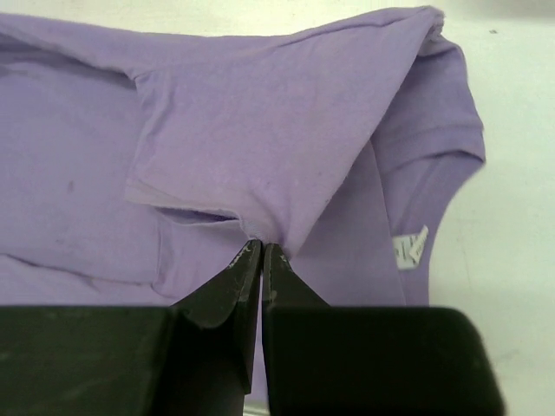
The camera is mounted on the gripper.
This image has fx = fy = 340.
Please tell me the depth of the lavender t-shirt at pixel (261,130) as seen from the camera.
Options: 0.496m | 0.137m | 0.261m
0.261m
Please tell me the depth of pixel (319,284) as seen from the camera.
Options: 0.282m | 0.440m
0.282m
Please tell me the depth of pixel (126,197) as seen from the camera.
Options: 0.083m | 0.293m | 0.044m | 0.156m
0.293m
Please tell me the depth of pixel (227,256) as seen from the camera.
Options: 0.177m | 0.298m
0.298m
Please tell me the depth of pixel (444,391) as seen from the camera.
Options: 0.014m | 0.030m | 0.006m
0.030m
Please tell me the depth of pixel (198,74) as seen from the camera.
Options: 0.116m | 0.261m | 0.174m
0.261m
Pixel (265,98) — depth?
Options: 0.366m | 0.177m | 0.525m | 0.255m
0.255m
